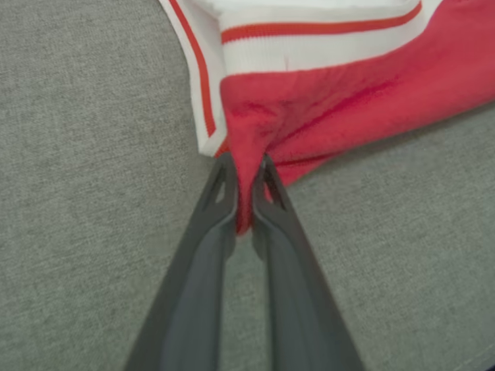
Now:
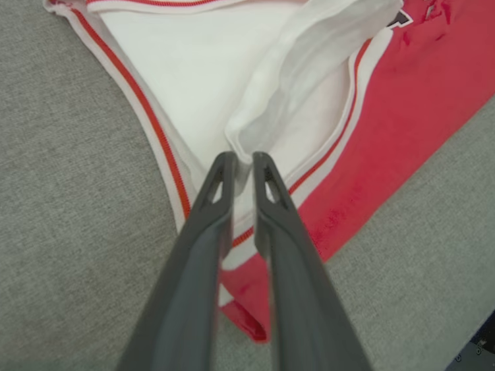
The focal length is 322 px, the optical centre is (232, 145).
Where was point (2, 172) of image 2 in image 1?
[45, 29]
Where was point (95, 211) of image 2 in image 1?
[112, 71]
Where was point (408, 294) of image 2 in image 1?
[430, 234]
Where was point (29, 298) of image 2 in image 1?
[36, 125]
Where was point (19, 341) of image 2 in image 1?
[15, 157]
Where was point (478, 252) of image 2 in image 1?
out of view
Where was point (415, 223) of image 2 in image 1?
[446, 161]
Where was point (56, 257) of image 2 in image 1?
[68, 99]
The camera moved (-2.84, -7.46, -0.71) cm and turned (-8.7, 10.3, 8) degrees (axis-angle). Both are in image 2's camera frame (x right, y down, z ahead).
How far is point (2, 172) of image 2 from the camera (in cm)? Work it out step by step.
Match in image 1: (45, 29)
Lens distortion: small
With the camera's turn undone = (45, 29) rotated by (8.7, -10.3, -8) degrees = (-83, -14)
Shift in y = -14 - 172 = -186 px
Pixels from centre = -14 - 145 = -159 px
Depth = (focal length × move down - pixels from centre × move ahead) / shift = (322 × (-7.46) - (-159) × (-0.71)) / (-186) = (-2402.12 - 112.89) / (-186) = -2515.01 / (-186) = 13.5 cm
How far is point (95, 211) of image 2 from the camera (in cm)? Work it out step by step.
Match in image 1: (112, 71)
Lens distortion: small
With the camera's turn undone = (112, 71) rotated by (8.7, -10.3, -8) degrees = (18, 32)
Shift in y = 32 - 211 = -179 px
Pixels from centre = 32 - 145 = -113 px
Depth = (focal length × move down - pixels from centre × move ahead) / shift = (322 × (-7.46) - (-113) × (-0.71)) / (-179) = (-2402.12 - 80.23) / (-179) = -2482.35 / (-179) = 13.9 cm
